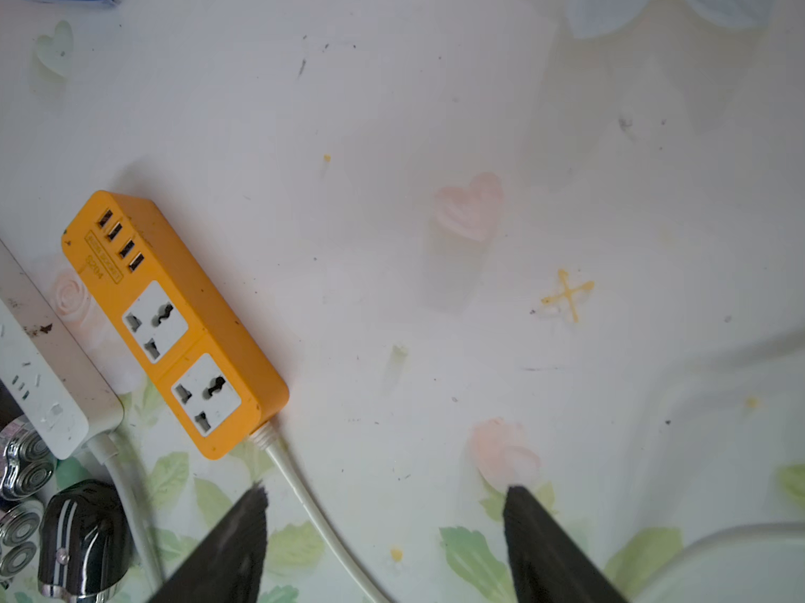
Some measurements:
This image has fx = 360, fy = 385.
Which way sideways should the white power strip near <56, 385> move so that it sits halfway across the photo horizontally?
Right
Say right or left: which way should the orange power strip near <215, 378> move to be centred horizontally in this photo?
Right
